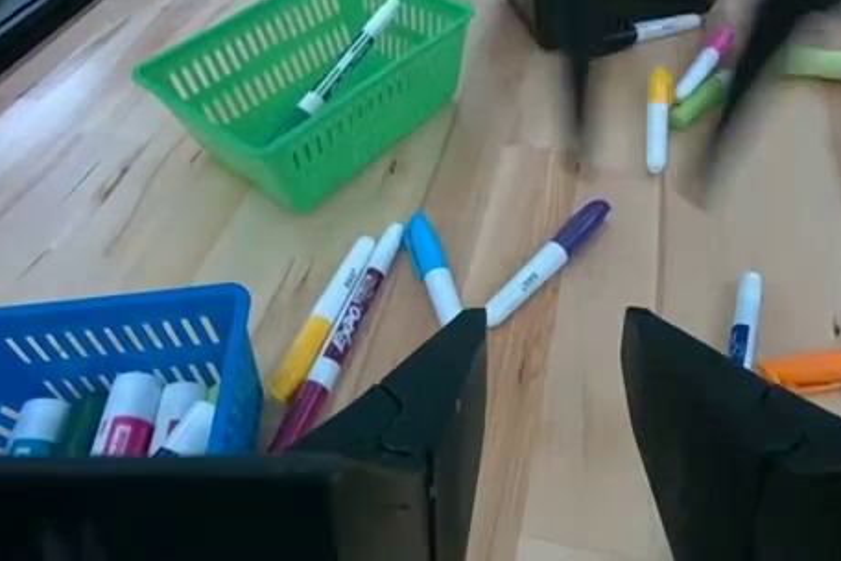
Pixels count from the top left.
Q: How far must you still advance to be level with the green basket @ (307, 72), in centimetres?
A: 29.3
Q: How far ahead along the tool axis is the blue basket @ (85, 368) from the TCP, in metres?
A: 0.098
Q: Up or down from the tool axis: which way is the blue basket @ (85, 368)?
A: down
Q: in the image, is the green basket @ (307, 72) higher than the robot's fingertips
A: yes
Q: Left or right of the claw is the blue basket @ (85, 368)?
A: left
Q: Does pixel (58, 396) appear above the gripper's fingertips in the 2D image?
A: no
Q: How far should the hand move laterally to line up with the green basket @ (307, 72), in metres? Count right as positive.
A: -0.136
